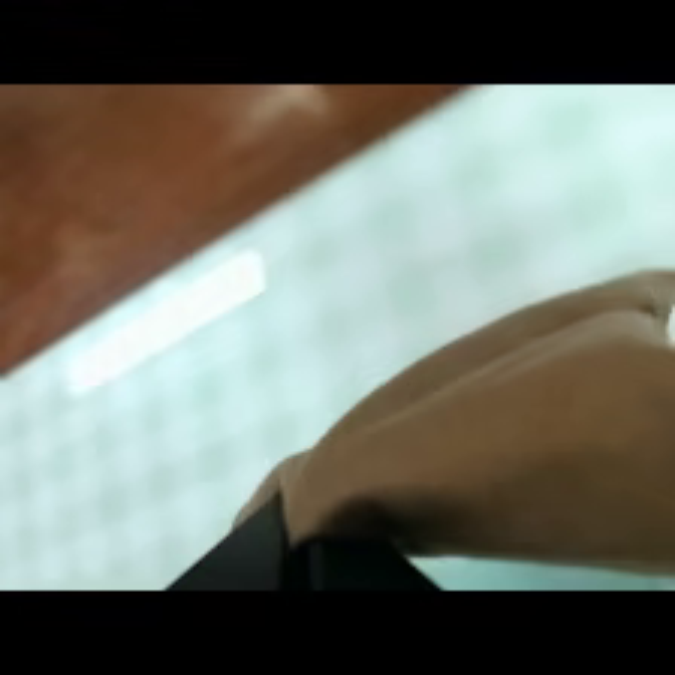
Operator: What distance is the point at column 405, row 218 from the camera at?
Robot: I'd say 61.7 centimetres.
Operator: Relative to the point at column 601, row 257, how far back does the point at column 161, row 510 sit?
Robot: The gap is 20.9 centimetres.
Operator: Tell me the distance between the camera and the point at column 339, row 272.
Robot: Around 64.7 centimetres.
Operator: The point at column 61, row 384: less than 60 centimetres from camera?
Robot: no
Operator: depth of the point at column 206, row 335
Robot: That's 73.0 centimetres.
